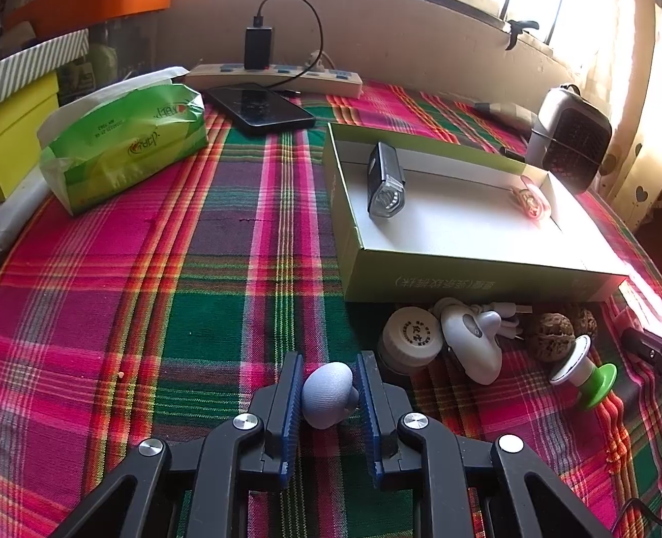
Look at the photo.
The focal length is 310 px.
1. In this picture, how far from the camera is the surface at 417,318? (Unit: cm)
14
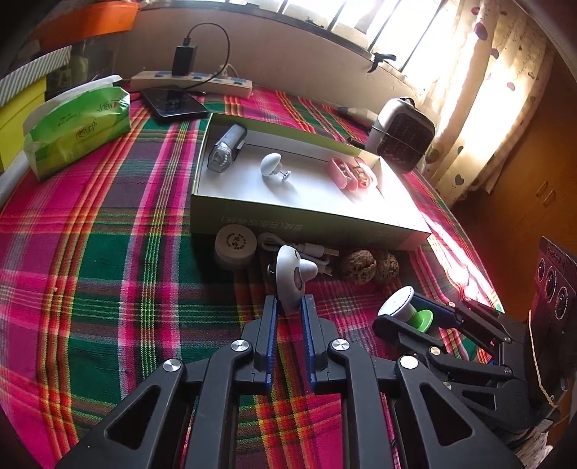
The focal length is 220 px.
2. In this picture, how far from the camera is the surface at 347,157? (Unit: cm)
28
